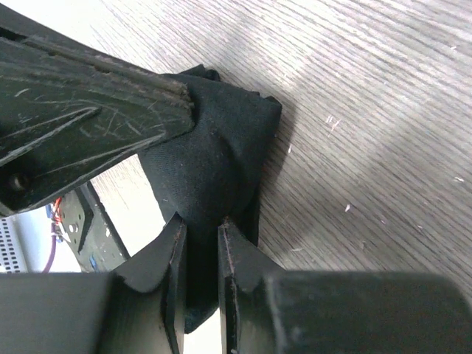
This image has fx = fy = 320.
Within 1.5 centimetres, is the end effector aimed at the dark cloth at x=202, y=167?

nope

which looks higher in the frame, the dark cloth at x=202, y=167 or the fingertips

the dark cloth at x=202, y=167

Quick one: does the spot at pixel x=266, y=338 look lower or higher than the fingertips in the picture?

lower

